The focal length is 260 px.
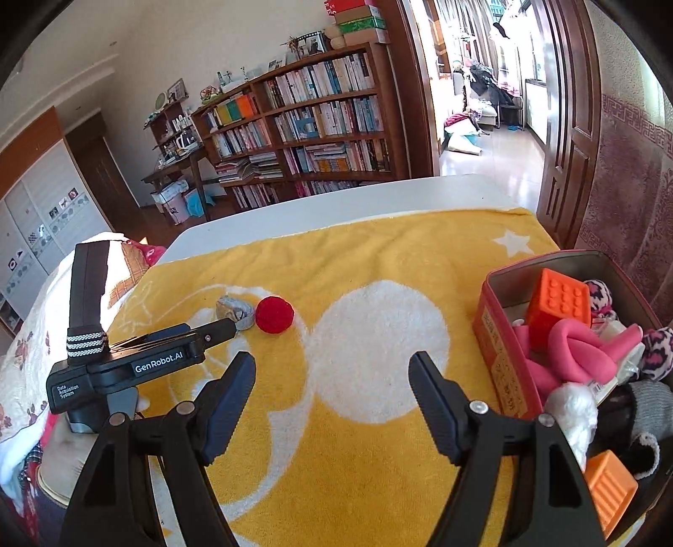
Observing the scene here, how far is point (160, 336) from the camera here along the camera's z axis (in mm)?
222

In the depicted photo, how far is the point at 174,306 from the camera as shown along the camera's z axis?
0.368 m

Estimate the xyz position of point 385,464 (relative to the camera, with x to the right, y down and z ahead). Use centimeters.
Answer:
(4.0, 12.9, 15.4)

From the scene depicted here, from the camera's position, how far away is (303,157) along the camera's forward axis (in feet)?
5.153

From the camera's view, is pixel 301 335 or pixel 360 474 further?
pixel 301 335

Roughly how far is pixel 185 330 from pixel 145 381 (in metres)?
0.139

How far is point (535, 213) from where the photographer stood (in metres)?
1.365

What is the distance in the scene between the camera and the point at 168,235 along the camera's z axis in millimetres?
2529

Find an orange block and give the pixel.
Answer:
[557,304]

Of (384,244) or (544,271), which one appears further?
(384,244)

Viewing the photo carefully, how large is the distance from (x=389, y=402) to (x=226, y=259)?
0.358 metres

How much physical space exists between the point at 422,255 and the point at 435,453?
229mm

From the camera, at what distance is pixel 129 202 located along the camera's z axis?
3.643 m

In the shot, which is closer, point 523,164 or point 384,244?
point 384,244

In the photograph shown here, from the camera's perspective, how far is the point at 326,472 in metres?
0.158

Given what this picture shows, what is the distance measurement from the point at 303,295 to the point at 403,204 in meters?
0.245

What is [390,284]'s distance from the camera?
0.936 feet

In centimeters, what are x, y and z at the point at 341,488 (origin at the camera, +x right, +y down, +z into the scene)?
(0.7, 14.7, 14.7)

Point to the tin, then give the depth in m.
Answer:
[500, 357], 0.156 m
